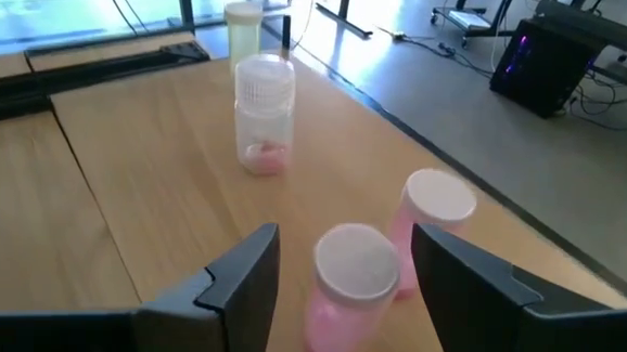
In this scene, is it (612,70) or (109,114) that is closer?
(109,114)

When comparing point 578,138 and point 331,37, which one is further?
point 331,37

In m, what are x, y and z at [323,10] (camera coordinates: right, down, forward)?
(0.098, -1.540, 3.243)

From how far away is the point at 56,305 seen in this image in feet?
0.939

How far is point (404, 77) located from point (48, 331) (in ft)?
8.651

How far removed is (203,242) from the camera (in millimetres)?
175

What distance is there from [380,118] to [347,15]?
3257mm

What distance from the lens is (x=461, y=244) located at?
0.283ft

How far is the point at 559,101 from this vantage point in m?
2.225

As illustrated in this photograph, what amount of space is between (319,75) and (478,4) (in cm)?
409.0

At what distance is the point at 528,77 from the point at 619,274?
1391mm

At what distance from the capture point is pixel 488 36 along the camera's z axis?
2986mm

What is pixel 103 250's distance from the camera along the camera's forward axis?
326 mm

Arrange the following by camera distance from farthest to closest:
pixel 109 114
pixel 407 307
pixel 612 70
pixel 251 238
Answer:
pixel 612 70 > pixel 109 114 > pixel 407 307 > pixel 251 238

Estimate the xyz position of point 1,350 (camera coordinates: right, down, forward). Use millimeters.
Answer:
(-31, 17, 35)

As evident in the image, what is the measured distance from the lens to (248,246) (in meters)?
0.086

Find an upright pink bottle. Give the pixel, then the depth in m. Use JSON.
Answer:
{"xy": [353, 289], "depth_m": 0.100}

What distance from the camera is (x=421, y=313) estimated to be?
160 millimetres
